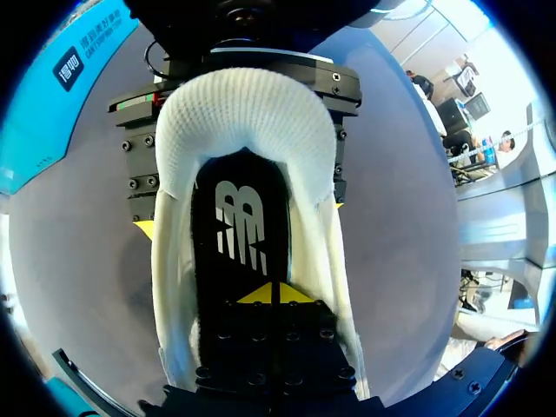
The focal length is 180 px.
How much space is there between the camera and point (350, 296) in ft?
0.509

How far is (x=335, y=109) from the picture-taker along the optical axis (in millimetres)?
75

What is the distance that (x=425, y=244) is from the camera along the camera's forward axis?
7.54 inches

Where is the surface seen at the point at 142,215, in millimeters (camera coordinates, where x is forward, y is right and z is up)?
(75, -67, -2)

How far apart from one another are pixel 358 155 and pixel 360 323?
0.180 m

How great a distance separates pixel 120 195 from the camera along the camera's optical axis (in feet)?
0.393

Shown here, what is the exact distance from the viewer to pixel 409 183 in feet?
0.643

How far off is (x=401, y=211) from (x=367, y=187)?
0.061m

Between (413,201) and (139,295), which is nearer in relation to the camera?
(139,295)

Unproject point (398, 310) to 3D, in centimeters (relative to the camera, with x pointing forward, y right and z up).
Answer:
(16.8, 15.2, -12.2)

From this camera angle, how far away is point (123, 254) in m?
0.114

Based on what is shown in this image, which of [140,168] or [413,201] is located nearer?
[140,168]

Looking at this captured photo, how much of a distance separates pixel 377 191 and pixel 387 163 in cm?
4.6

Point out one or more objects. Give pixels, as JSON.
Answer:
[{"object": "black insole", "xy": [240, 218]}]

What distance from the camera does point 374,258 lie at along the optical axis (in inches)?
6.57

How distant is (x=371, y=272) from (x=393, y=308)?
0.071 metres

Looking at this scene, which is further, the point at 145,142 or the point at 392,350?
the point at 392,350

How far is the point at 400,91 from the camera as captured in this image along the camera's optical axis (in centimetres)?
23.8
